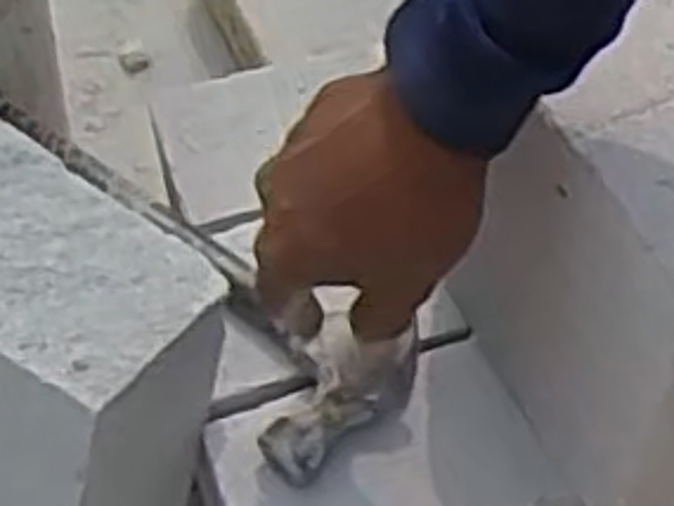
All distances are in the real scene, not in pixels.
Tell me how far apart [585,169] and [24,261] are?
247 mm

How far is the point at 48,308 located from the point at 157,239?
62 millimetres

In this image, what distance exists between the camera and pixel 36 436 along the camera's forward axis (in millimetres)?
562

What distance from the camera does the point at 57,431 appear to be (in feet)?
1.82

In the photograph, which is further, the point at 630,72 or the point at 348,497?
the point at 348,497

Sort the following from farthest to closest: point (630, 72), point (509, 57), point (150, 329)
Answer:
point (150, 329), point (630, 72), point (509, 57)

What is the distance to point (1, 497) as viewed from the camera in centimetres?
58.8

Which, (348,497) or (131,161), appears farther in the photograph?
(131,161)

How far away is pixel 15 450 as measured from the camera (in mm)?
572

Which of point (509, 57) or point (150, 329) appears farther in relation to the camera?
point (150, 329)

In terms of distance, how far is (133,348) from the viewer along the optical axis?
1.868 ft

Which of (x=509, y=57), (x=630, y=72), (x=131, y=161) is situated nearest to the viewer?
(x=509, y=57)

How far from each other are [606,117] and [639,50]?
0.04 meters

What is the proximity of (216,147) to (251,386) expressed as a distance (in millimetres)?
146

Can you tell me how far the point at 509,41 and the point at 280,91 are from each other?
1.161 ft

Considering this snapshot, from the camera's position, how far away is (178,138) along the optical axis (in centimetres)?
73.7

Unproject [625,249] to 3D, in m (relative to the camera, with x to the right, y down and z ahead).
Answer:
(0.103, -0.001, 0.480)

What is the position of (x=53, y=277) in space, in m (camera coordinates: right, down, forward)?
(-0.119, 0.010, 0.589)

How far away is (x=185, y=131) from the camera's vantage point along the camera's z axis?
2.426 feet

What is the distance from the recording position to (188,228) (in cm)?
69.7

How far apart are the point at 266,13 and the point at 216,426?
383mm

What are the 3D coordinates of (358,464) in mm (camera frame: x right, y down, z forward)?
(10, 98, 635)

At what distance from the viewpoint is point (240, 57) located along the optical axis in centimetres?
102.6
